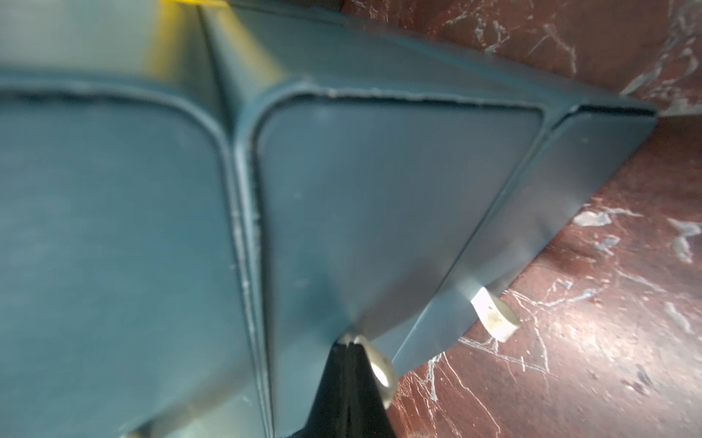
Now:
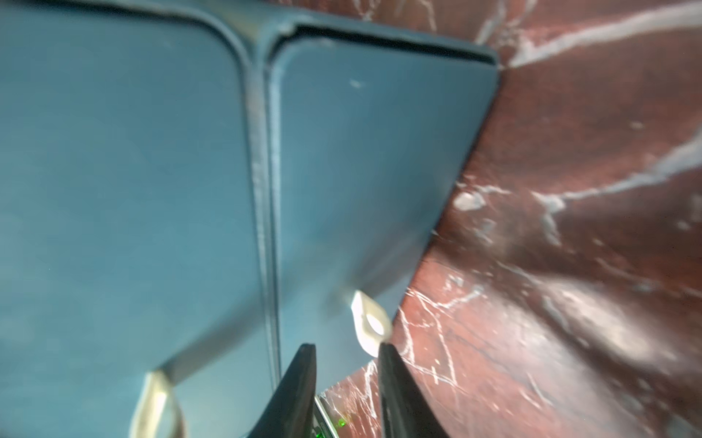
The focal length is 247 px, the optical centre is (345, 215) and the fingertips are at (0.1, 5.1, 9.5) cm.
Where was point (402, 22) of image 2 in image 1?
[534, 62]
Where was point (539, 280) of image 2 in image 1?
[663, 288]
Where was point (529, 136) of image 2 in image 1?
[672, 173]
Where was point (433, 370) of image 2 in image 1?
[521, 359]
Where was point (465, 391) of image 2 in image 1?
[559, 378]
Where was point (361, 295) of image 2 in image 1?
[486, 291]
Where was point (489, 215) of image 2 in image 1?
[614, 232]
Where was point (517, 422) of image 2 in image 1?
[619, 405]
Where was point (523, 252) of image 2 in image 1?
[648, 265]
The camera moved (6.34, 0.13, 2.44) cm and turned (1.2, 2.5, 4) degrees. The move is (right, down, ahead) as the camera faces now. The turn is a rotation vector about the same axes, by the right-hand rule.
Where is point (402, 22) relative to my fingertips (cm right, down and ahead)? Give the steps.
Match in image 1: (534, 62)
Lens distortion: small
Corrected for the turn = (534, 62) rotated by (-1.2, -2.5, -4) degrees = (505, 62)
Parallax in x = 505 - 402 = 103 px
Pixels from centre = 505 - 345 = 160 px
Depth = (focal length * move right - pixels from centre * move ahead) / parallax = (247 * 6.34 - 160 * 2.44) / 103 = (1565.98 - 390.4) / 103 = 1175.58 / 103 = 11.4 cm
Right of the camera ≈ 2.7 cm
Down from the camera ≈ -8.3 cm
Offset = (right, down, depth) - fingertips = (2.7, -8.3, 11.4) - (0.1, 5.1, 9.5) = (2.6, -13.4, 1.9) cm
Between the fingers? no
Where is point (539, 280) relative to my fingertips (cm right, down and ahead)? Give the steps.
Match in image 1: (663, 288)
Lens distortion: small
Corrected for the turn = (663, 288) rotated by (-1.2, -2.5, -4) degrees = (642, 269)
Parallax in x = 642 - 539 = 103 px
Pixels from centre = 642 - 345 = 297 px
Depth = (focal length * move right - pixels from centre * move ahead) / parallax = (247 * 6.34 - 297 * 2.44) / 103 = (1565.98 - 724.68) / 103 = 841.3 / 103 = 8.2 cm
Right of the camera ≈ 6.5 cm
Down from the camera ≈ 2.0 cm
Offset = (right, down, depth) - fingertips = (6.5, 2.0, 8.2) - (0.1, 5.1, 9.5) = (6.4, -3.1, -1.3) cm
Between the fingers? no
